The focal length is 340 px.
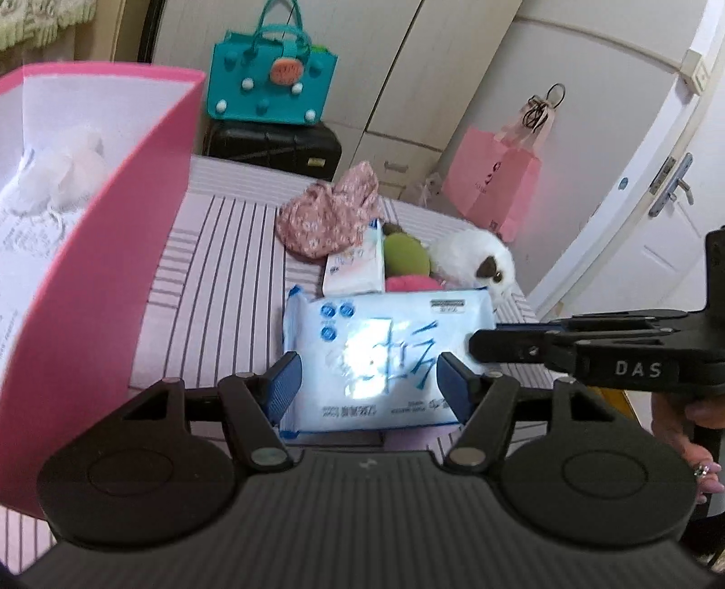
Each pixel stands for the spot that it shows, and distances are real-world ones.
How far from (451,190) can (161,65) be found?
0.95 m

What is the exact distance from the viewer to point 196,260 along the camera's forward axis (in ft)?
0.73

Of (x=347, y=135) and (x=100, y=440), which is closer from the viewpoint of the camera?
(x=100, y=440)

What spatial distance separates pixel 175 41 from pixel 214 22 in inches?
4.47

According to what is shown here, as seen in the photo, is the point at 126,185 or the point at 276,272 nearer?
the point at 126,185

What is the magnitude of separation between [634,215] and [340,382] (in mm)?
914

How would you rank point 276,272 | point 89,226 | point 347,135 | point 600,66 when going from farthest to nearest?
point 347,135
point 600,66
point 276,272
point 89,226

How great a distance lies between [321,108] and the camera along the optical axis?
2.535 ft

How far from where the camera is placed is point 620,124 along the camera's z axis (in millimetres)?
579

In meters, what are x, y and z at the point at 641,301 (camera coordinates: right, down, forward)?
(1.116, 0.087, 1.031)

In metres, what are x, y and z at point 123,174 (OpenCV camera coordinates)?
(-0.095, -0.042, 0.104)

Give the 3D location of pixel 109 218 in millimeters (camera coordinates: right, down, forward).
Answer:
(-96, -23, 99)

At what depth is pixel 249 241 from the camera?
0.26 meters

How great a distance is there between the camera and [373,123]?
3.388 ft

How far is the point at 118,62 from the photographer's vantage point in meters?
0.66

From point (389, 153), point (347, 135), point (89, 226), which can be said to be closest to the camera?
point (89, 226)

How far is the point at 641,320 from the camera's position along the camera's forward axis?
0.478 feet

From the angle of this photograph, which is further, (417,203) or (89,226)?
(417,203)

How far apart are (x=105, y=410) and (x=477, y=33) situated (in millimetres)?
1249

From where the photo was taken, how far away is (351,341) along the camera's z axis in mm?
169

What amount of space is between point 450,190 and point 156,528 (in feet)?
3.63

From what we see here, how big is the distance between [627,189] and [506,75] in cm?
58.9

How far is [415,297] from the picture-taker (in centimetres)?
18.1
